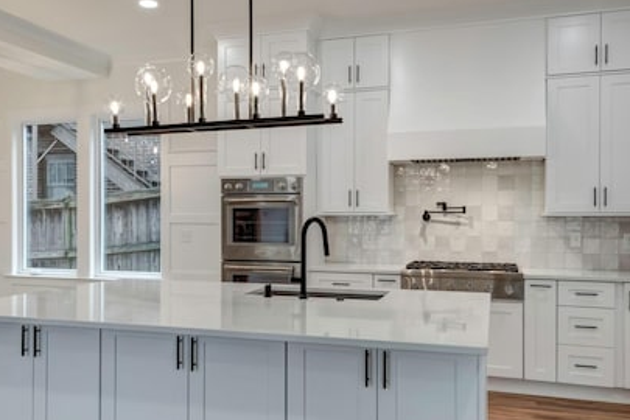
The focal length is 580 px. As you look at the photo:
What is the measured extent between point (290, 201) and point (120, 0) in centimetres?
201

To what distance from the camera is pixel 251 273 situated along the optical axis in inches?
193

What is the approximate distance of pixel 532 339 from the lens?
14.0ft

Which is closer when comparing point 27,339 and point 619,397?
point 27,339

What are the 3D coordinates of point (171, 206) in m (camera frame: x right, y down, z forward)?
(-1.40, -0.04, 5.67)

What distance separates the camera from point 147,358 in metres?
2.55

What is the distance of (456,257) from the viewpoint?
496 cm

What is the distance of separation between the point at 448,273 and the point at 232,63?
2516 millimetres

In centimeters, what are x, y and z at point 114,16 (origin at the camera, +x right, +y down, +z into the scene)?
(-163, -157, 475)

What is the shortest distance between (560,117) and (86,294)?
141 inches

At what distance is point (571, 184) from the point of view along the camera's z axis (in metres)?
4.46

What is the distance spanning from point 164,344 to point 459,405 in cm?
126

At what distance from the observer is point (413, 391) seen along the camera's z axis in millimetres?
2194

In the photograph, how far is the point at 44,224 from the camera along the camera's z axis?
6.47 meters

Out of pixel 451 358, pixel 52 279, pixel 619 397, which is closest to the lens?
pixel 451 358

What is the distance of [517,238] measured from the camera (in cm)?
484

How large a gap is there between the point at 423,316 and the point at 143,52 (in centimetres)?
444

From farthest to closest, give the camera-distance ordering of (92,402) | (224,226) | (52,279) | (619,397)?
(52,279) > (224,226) > (619,397) > (92,402)

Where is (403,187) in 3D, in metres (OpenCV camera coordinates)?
(0.77, -0.19, 5.11)

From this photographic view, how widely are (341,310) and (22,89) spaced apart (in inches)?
211

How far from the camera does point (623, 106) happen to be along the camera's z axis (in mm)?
4345

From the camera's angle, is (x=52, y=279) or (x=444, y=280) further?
(x=52, y=279)
